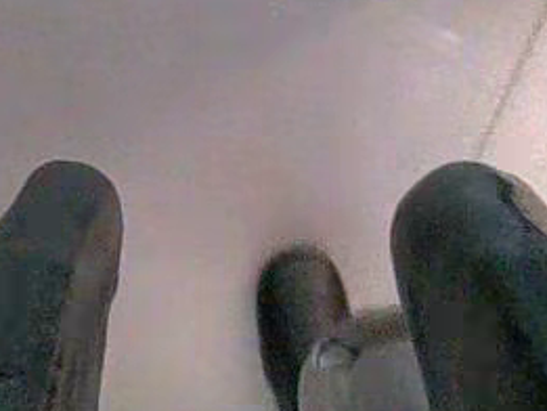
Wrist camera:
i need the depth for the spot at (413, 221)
Its depth is about 10.3 centimeters.

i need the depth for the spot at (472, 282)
Its depth is about 8.4 centimeters.

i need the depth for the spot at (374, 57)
Its depth is about 64.0 centimeters.

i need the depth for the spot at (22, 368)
Its depth is about 6.4 centimeters.

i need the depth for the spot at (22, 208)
Its depth is about 9.0 centimeters.

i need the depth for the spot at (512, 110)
Its depth is about 64.3 centimeters.

